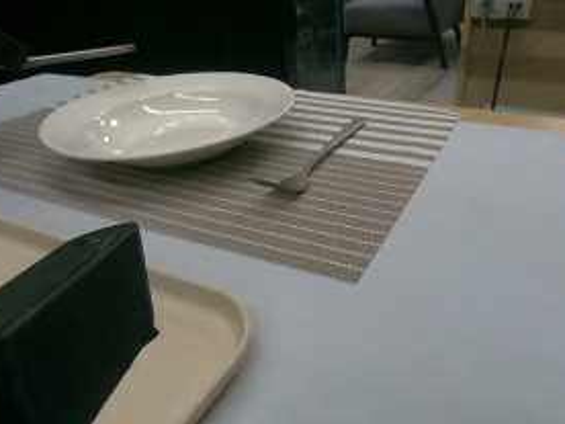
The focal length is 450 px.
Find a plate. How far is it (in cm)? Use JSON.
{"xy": [164, 113], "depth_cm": 44.5}
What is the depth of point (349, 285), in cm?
24.3
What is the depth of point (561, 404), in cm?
17.7
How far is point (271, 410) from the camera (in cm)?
18.1
